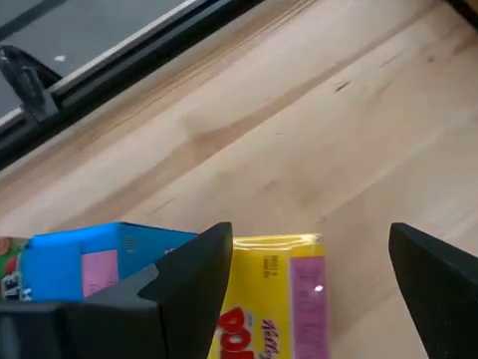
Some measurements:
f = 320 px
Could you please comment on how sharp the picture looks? Somewhat soft and slightly blurry.
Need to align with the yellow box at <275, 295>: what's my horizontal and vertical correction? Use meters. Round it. 0.01 m to the left, 0.02 m down
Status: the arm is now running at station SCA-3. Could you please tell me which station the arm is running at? The arm is running at station SCA-3.
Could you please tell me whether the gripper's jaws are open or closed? They are open.
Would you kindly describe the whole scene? Two black gripper fingers reach in from the bottom of the view over a light wooden surface. A yellow box with red and pink markings is near the left finger, with a blue and pink object beside it. A black-edged grey object lies across the upper left corner.
